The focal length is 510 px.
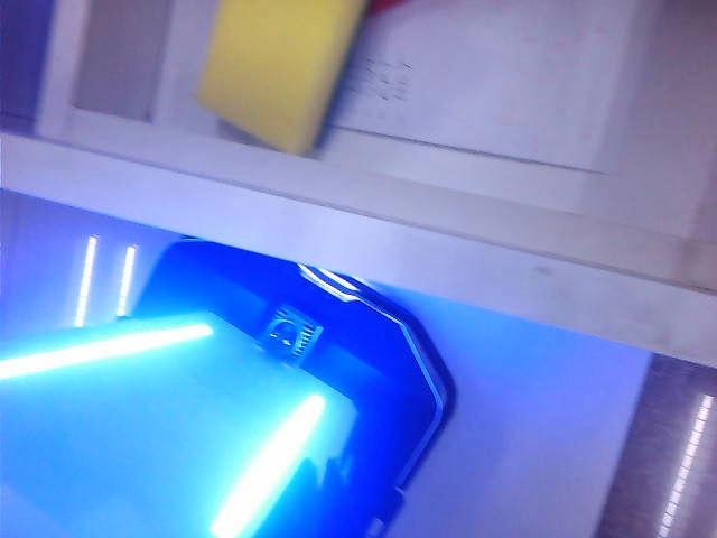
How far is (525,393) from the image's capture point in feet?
2.816

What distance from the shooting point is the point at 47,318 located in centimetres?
103.1

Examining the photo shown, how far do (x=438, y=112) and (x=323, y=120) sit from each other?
0.065 meters

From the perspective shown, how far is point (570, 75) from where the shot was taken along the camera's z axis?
0.273 metres

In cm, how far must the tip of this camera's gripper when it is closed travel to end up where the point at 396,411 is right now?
74.1

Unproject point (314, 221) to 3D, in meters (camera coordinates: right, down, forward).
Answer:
(-0.016, -0.015, 0.164)

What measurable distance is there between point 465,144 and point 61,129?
0.214 m

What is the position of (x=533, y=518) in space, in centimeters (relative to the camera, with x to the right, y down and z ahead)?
(28.7, 42.7, 87.1)

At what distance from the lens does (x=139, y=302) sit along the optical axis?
846 mm

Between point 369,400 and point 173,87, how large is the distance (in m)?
0.605

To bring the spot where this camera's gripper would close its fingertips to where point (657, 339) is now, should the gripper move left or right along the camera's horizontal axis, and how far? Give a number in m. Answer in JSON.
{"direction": "right", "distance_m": 0.092}

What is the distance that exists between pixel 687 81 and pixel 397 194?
16.0cm

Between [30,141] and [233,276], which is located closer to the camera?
[30,141]

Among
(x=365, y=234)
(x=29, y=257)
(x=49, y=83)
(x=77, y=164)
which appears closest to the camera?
(x=365, y=234)

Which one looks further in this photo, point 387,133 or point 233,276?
point 233,276

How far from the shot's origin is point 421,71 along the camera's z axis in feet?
0.942

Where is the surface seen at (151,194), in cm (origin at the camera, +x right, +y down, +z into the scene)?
(-7.3, -2.5, 17.6)

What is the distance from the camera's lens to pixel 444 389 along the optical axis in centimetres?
82.6

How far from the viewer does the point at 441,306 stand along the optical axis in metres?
0.874

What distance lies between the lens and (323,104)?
0.896 feet

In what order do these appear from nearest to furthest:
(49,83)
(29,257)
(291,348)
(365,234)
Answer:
(365,234), (49,83), (291,348), (29,257)

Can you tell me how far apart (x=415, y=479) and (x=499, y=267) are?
0.844 m

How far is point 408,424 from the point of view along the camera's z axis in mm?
806

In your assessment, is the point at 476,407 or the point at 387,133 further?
the point at 476,407

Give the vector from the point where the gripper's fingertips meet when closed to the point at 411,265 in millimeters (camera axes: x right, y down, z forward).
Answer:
(23, -38, 62)

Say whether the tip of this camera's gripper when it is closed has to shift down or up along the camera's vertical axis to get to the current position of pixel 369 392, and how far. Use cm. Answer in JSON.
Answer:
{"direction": "down", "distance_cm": 16.3}

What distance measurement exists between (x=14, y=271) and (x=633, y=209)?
3.795ft
